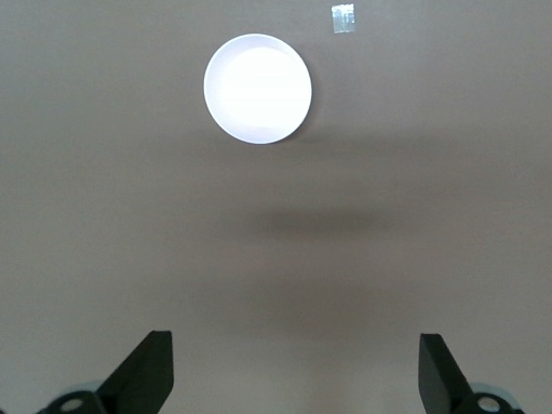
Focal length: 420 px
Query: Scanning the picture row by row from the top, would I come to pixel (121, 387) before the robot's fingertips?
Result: no
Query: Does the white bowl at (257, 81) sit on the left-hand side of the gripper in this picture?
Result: yes
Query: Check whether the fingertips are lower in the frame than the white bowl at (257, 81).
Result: yes
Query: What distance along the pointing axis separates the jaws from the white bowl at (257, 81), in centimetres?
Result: 34.1
